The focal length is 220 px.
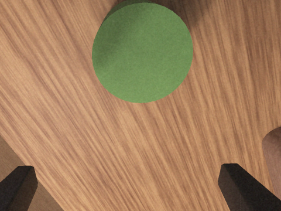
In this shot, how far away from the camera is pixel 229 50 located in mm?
195

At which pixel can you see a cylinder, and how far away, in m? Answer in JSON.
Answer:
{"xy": [142, 51], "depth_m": 0.132}

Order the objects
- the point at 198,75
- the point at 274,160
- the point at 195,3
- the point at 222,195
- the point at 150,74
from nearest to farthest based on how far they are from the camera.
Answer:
the point at 150,74, the point at 195,3, the point at 198,75, the point at 274,160, the point at 222,195

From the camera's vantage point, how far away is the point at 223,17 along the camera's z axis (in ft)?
0.599

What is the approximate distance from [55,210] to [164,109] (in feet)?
5.695

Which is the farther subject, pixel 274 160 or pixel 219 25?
pixel 274 160

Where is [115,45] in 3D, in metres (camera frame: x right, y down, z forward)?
(-0.015, -0.035, 0.129)

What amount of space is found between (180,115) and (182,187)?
0.098m

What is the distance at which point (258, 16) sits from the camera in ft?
0.605

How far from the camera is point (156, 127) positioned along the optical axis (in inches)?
8.88

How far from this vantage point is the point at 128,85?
14.1 cm

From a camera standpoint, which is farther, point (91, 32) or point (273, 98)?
point (273, 98)

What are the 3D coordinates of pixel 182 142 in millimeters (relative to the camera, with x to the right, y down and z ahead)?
(44, 39, 237)

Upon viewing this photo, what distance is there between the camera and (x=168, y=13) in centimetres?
12.4

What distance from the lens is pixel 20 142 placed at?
221 millimetres

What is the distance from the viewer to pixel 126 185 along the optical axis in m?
0.260

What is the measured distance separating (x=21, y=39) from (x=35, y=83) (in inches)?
1.52

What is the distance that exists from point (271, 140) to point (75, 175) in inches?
8.15
